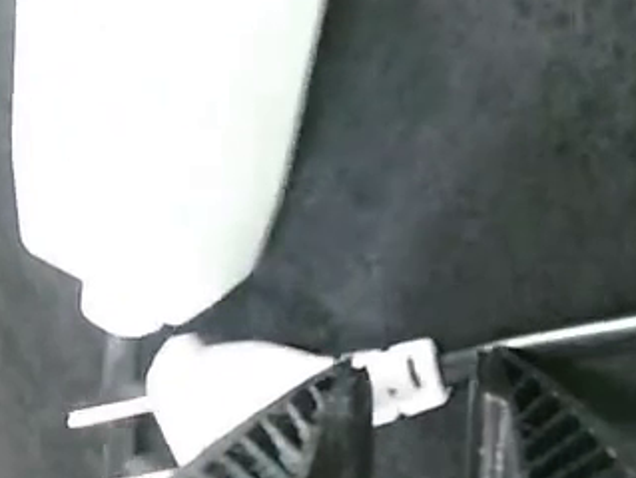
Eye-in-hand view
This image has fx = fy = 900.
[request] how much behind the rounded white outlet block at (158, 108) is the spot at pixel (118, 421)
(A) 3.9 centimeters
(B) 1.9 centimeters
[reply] A
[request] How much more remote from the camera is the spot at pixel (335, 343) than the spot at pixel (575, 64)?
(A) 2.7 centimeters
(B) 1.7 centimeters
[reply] A
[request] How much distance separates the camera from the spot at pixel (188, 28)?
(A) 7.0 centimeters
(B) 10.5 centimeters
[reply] B
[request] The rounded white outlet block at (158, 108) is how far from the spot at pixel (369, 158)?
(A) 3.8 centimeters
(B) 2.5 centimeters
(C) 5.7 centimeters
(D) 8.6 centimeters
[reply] B
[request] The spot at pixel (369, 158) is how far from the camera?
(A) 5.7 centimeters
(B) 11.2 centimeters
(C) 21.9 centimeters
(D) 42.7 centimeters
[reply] B
